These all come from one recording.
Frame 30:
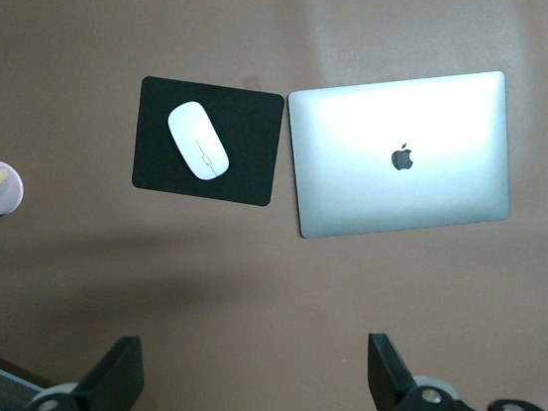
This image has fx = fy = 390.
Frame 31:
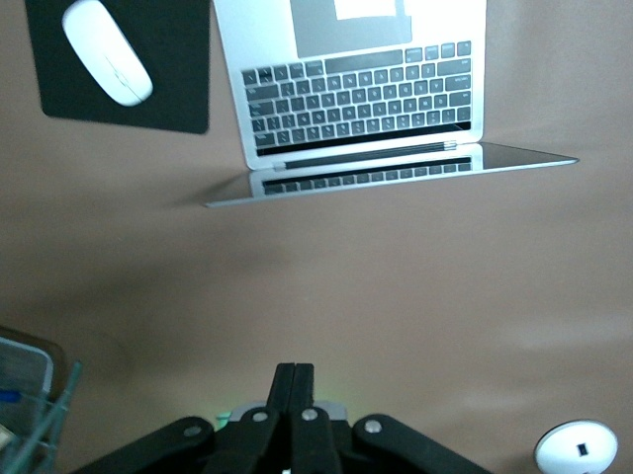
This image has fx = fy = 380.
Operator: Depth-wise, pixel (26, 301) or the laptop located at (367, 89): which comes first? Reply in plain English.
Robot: Depth-wise, of pixel (26, 301) and the laptop located at (367, 89), the nearer is the laptop located at (367, 89).
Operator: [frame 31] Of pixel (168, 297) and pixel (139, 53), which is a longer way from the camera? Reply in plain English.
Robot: Of pixel (168, 297) and pixel (139, 53), the one with the larger depth is pixel (168, 297).
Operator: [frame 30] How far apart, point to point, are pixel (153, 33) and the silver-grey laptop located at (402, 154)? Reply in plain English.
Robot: The Euclidean distance from pixel (153, 33) to the silver-grey laptop located at (402, 154) measures 39.2cm.
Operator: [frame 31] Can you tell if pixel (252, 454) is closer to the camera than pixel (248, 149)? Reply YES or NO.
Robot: YES.
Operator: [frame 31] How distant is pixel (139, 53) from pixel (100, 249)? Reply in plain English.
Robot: Measured point to point, pixel (100, 249) and pixel (139, 53) are 27.0cm apart.
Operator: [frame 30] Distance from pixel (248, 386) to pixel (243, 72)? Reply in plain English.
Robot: The segment joining pixel (243, 72) and pixel (248, 386) has a length of 47.5cm.
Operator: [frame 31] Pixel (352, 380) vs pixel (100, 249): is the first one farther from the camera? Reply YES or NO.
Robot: YES.
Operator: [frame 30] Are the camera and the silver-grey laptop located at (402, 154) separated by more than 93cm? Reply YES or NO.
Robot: NO.
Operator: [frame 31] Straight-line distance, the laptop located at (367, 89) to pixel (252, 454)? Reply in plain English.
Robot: In the real scene, the laptop located at (367, 89) and pixel (252, 454) are separated by 44.4cm, point to point.
